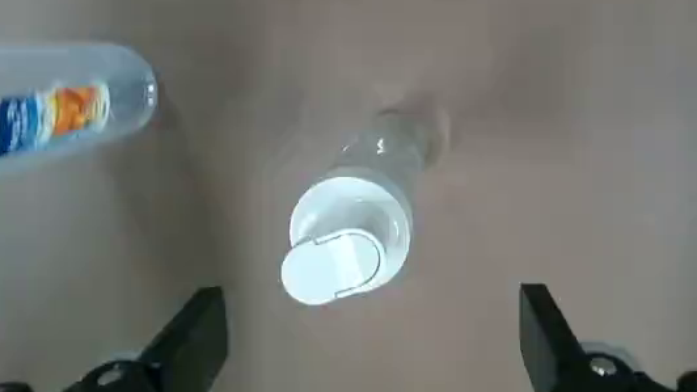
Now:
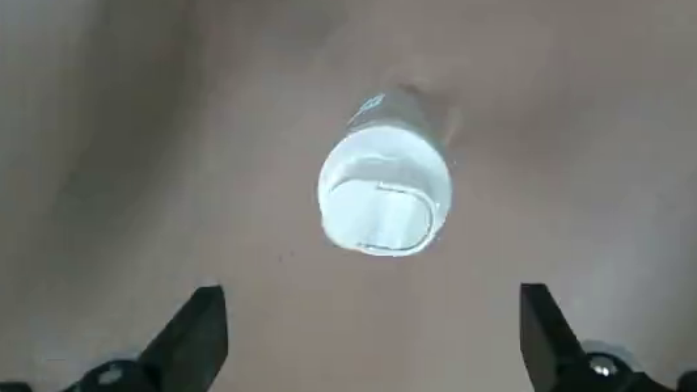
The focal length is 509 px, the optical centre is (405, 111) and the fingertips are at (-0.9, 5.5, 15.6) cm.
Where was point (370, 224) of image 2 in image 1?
[329, 275]
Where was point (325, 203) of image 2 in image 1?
[284, 274]
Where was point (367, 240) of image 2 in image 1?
[334, 289]
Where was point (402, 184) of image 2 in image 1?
[339, 229]
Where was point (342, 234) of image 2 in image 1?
[303, 294]
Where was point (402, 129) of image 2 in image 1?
[338, 177]
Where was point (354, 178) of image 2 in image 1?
[297, 245]
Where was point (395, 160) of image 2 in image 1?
[339, 207]
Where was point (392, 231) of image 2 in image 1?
[349, 272]
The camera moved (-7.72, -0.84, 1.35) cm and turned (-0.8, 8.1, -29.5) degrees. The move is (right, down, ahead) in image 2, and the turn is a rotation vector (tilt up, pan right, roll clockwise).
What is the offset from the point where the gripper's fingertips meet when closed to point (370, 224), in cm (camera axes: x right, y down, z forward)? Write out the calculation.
Match in image 1: (329, 275)
Lens distortion: small
Without the rotation = (329, 275) rotated by (0.8, -8.1, 29.5) degrees = (184, 195)
Disparity in x = 184 − 370 = -186 px
Pixels from centre = 184 − 405 = -221 px
Depth = (focal length × move right − pixels from centre × move ahead) ÷ disparity = (509 × (-7.72) − (-221) × 1.35) ÷ (-186) = (-3929.48 − (-298.35)) ÷ (-186) = -3631.13 ÷ (-186) = 19.5 cm
Right of the camera = (x − centre x) × depth ÷ focal length = (370 − 405) × 19.5 ÷ 509 = -1.3 cm
Down from the camera = (y − centre y) × depth ÷ focal length = (224 − 111) × 19.5 ÷ 509 = 4.3 cm
Offset = (right, down, depth) − fingertips = (-1.3, 4.3, 19.5) − (-0.9, 5.5, 15.6) = (-0.4, -1.2, 3.9) cm
Is that point where the fingertips would close? no
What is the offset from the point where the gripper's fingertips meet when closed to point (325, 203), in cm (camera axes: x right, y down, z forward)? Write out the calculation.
Match in image 1: (284, 274)
Lens distortion: small
Without the rotation = (284, 274) rotated by (0.8, -8.1, 29.5) degrees = (141, 172)
Disparity in x = 141 − 325 = -184 px
Pixels from centre = 141 − 405 = -264 px
Depth = (focal length × move right − pixels from centre × move ahead) ÷ disparity = (509 × (-7.72) − (-264) × 1.35) ÷ (-184) = (-3929.48 − (-356.4)) ÷ (-184) = -3573.08 ÷ (-184) = 19.4 cm
Right of the camera = (x − centre x) × depth ÷ focal length = (325 − 405) × 19.4 ÷ 509 = -3.0 cm
Down from the camera = (y − centre y) × depth ÷ focal length = (203 − 111) × 19.4 ÷ 509 = 3.5 cm
Offset = (right, down, depth) − fingertips = (-3.0, 3.5, 19.4) − (-0.9, 5.5, 15.6) = (-2.1, -2.0, 3.8) cm
Is that point where the fingertips would close? no
